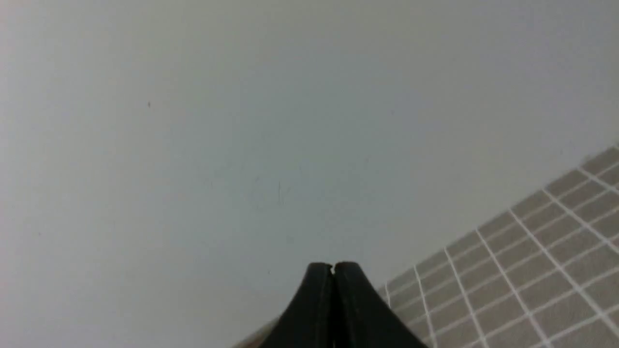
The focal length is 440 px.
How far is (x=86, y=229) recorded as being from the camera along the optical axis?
602 mm

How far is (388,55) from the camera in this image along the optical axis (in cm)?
52.1

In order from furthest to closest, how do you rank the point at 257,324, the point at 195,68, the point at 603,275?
the point at 257,324
the point at 195,68
the point at 603,275

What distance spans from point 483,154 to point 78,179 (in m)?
0.521

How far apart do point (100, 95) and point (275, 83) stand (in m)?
0.207

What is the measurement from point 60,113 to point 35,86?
0.129 ft

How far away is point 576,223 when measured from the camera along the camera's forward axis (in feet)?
1.626

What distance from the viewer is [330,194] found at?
583 millimetres

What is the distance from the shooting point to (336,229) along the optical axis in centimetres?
60.0

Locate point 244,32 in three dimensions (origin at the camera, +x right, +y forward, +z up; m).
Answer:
(-0.084, 0.500, 0.170)

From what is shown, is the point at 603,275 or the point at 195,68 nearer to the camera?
the point at 603,275

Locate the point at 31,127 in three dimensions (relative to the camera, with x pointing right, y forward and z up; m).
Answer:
(-0.349, 0.536, 0.066)

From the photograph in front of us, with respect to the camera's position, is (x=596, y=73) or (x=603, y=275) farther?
(x=596, y=73)

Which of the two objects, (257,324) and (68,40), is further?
(257,324)

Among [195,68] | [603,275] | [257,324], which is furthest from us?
[257,324]

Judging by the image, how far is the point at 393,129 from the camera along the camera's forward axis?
55.1 cm

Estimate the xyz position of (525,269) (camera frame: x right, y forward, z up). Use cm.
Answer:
(22.9, 48.7, -9.7)

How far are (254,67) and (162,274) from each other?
1.062ft

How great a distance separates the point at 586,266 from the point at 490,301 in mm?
103

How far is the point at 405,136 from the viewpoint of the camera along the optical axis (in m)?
0.554

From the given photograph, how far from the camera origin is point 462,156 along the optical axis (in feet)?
1.844

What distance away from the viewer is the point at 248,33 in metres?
0.501

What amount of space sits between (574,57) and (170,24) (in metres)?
0.466
